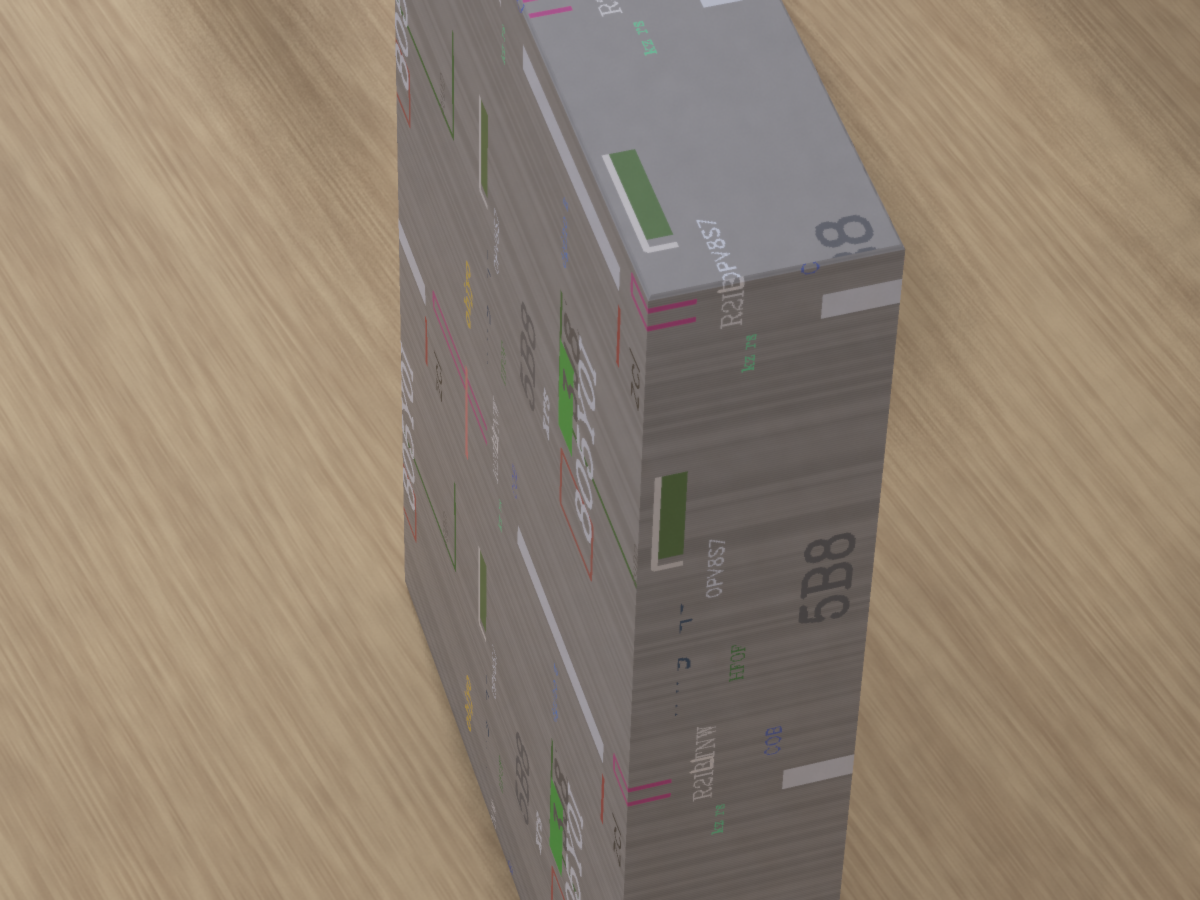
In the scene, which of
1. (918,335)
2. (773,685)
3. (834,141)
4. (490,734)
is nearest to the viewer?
(834,141)

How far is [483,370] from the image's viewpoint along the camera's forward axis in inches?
41.47

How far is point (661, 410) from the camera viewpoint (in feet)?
2.951

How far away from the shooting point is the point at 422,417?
3.758 ft

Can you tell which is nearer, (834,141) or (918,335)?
(834,141)

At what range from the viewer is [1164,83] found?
1371 mm

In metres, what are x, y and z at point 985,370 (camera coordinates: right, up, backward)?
(0.113, 0.023, -1.285)

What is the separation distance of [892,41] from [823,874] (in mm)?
416

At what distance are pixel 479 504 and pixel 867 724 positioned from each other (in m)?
0.156

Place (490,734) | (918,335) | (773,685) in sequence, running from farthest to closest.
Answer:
(918,335)
(490,734)
(773,685)

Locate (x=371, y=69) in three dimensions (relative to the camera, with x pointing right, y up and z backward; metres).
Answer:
(-0.071, 0.118, -1.368)

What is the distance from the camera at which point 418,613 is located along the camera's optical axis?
1.213 meters

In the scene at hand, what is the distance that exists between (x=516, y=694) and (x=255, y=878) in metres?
0.104

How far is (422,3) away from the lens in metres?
1.035

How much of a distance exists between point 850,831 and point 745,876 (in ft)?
0.477

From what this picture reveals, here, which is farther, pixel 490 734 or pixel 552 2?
pixel 490 734

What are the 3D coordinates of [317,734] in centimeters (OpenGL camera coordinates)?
(-7.6, -7.7, -118.7)

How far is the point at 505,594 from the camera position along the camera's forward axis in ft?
3.556

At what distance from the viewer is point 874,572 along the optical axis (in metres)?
1.231

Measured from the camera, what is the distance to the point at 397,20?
106.9 centimetres

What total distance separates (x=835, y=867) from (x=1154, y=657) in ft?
0.675

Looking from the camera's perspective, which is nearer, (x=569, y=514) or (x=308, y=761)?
(x=569, y=514)

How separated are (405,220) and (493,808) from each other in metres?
0.162
